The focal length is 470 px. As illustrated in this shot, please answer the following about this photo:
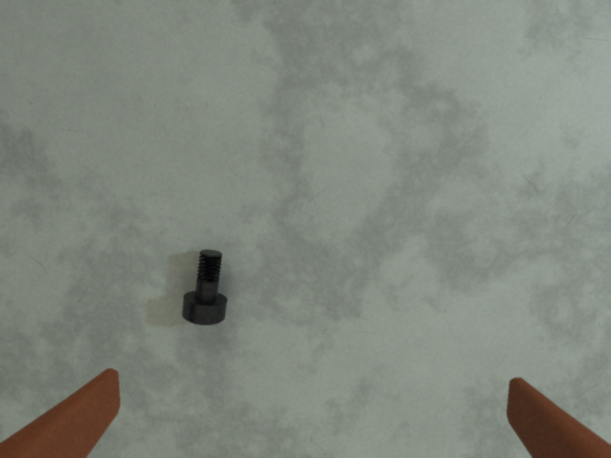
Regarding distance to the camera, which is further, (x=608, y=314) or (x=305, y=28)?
(x=608, y=314)

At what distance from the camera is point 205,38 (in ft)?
0.76

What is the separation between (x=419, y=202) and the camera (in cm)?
24.5

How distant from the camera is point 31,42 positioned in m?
0.23

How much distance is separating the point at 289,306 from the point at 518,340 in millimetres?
128

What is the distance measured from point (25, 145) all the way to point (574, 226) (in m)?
0.29

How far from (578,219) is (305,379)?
17.1 cm

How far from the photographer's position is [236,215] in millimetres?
248

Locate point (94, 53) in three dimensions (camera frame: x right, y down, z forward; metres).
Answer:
(-0.106, -0.088, 0.234)

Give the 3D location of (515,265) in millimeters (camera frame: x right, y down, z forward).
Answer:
(113, 20, 251)

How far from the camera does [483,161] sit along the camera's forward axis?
24.1 centimetres

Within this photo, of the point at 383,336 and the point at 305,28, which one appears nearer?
the point at 305,28

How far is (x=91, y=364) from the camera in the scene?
26.6 cm

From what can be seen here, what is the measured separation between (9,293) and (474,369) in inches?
10.36

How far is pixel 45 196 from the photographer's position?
248 mm

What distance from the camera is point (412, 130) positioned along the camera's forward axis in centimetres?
23.9
